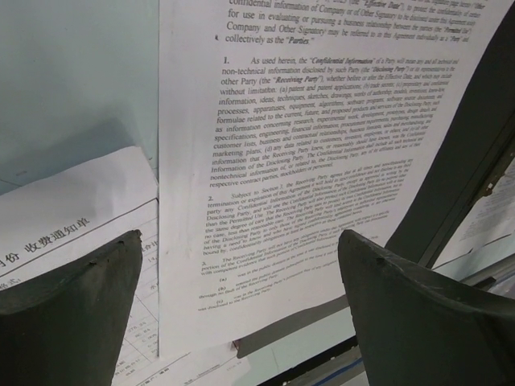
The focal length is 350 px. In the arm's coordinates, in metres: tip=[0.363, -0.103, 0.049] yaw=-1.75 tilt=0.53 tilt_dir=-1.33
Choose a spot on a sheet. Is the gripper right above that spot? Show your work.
Sheet: at (311, 88)
Where the gripper would land: (204, 192)
Gap right in the picture ≈ 0.059 m
Gap up in the picture ≈ 0.043 m
Picture right, in the arm's axes = (cos(yaw), sin(yaw)) = (cos(-1.75), sin(-1.75)) = (-0.178, -0.984)
Picture up, in the arm's axes = (-sin(yaw), cos(yaw)) = (0.984, -0.178)
Move = gap right * picture right + gap up * picture up = 0.059 * (-0.178, -0.984) + 0.043 * (0.984, -0.178) = (0.032, -0.066) m
Goal = tip + move = (0.363, -0.103) + (0.032, -0.066) = (0.395, -0.169) m
Length of the move = sqrt(0.032^2 + (-0.066)^2) = 0.073 m
Lined up (within 0.02 m)? 0.073 >= 0.02, so no
